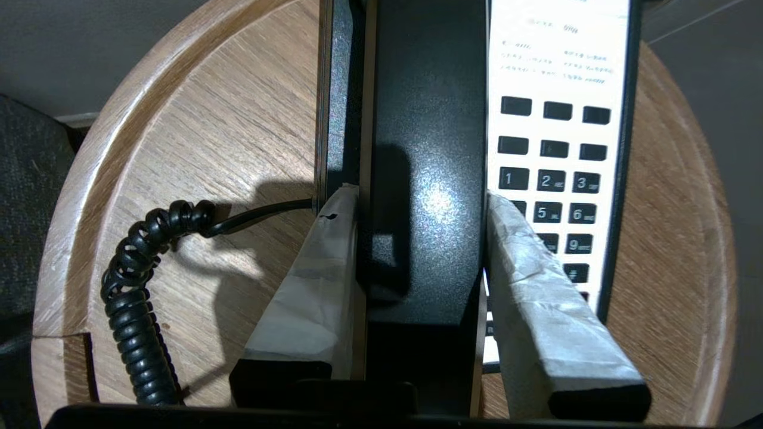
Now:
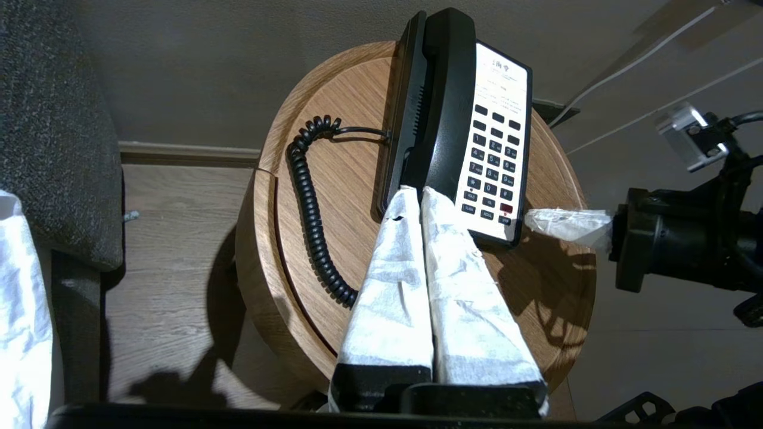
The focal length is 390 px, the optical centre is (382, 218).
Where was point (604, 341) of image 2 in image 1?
hidden
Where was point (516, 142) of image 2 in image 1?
[600, 153]
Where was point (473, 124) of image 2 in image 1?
[497, 147]
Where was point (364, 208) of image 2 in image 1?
hidden
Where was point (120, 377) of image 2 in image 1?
hidden
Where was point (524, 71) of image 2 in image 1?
out of view
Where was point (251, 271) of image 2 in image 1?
out of view
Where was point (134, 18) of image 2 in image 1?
out of view
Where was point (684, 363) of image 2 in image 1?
out of view
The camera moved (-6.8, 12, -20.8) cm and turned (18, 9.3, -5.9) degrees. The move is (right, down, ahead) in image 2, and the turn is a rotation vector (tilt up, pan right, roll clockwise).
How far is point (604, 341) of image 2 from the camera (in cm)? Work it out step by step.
In image 1: hidden, so can't triangulate
Depth ≈ 107.9 cm
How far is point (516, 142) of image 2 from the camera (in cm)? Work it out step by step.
In image 1: (600, 153)
Lens distortion: small
Corrected for the turn = (600, 153) rotated by (-18, -9.3, 5.9) degrees = (523, 295)
Disparity in y = 295 - 142 = 153 px
Pixels from centre = 295 - 218 = 77 px
Depth = (focal length * move down - pixels from centre * move ahead) / disparity = (390 * 12 - 77 * (-20.8)) / 153 = (4680 - (-1601.6)) / 153 = 6281.6 / 153 = 41.1 cm
